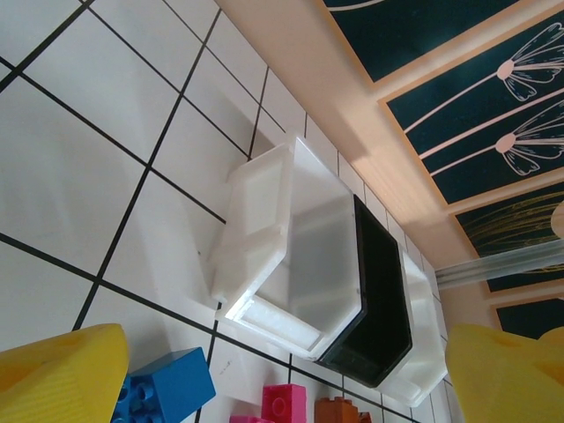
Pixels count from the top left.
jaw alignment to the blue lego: left 7 cm; down 10 cm
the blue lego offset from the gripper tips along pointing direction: 6 cm
